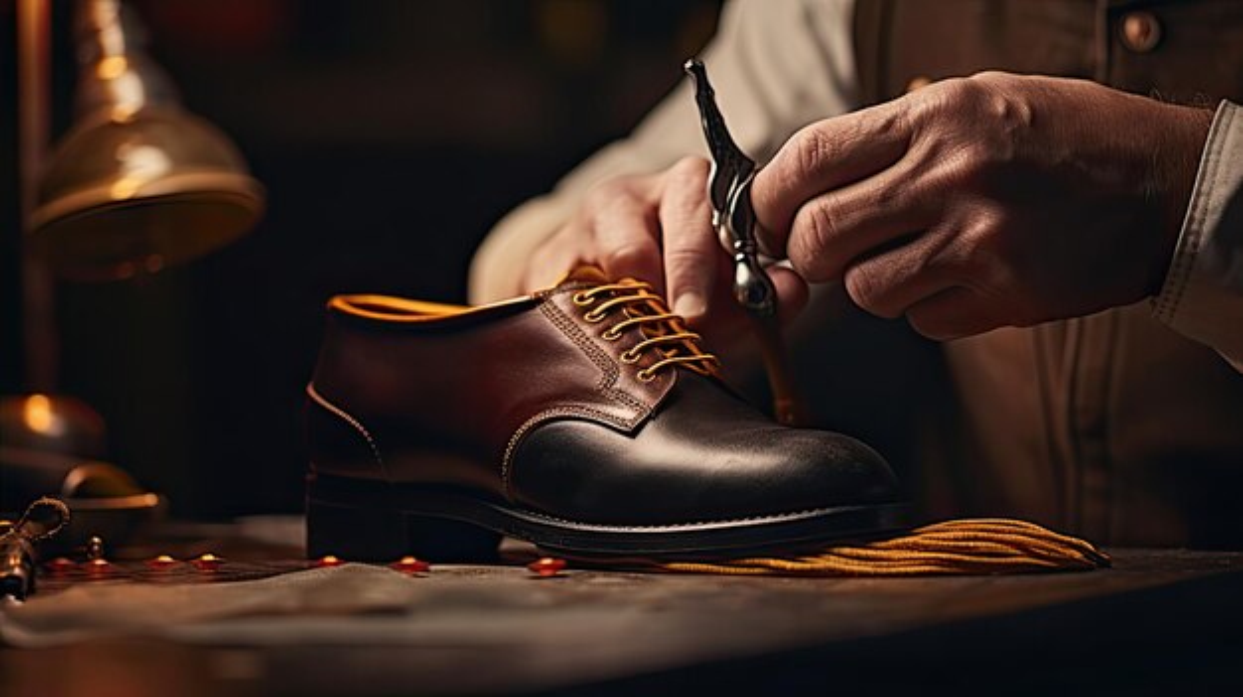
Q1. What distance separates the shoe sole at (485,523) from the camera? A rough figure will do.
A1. That's 1.3 m.

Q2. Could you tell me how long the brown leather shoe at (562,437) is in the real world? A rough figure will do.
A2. About 0.3 m, I think.

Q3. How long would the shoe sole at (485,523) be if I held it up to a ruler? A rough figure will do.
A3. close to 0.3 m

